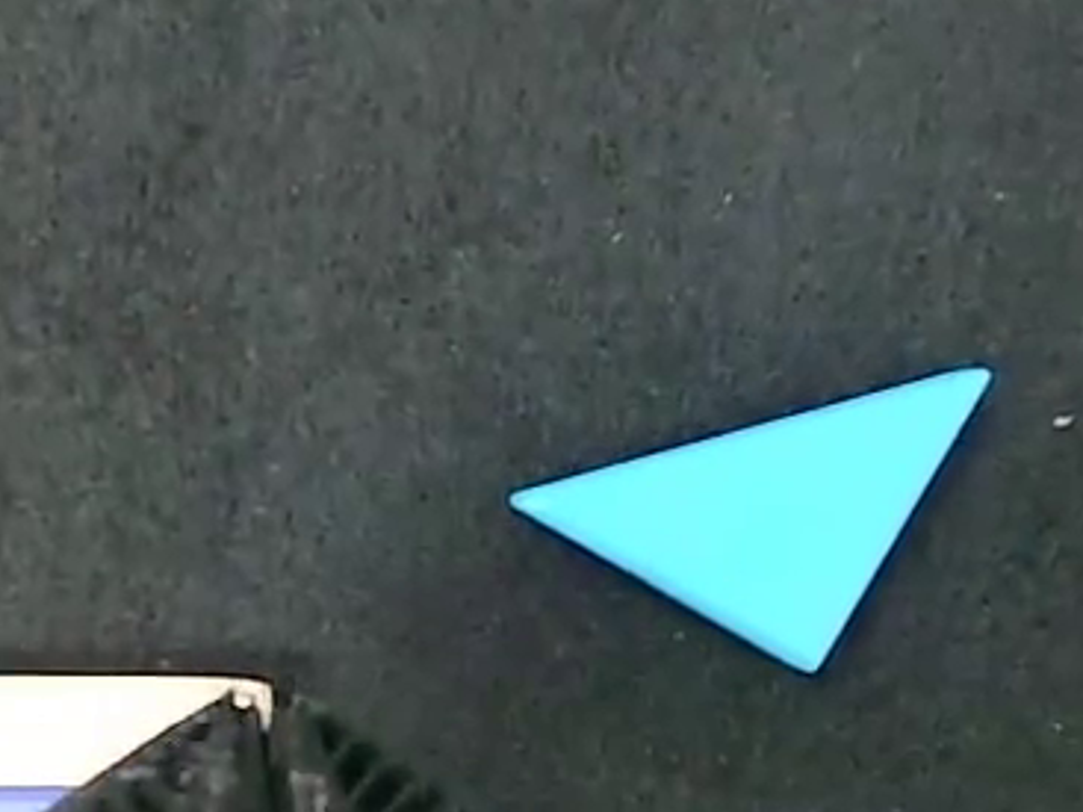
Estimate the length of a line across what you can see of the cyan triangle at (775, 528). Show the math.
Physical size ≈ 2.6 cm
Opposite edges: (747, 425), (815, 670)
Size in pixels = sqrt((815 - 747)^2 + (670 - 425)^2) = 254 px
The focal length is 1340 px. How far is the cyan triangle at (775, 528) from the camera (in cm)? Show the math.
Distance from the camera = focal length * physical size / size in pixels = 1340 * 2.6 / 254 = 13.7 cm
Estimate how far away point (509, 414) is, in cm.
13.9
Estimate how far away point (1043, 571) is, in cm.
14.0
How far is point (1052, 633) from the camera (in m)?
0.140
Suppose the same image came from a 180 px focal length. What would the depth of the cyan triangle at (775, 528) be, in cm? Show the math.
Distance from the camera = focal length * physical size / size in pixels = 180 * 2.6 / 254 = 1.8 cm
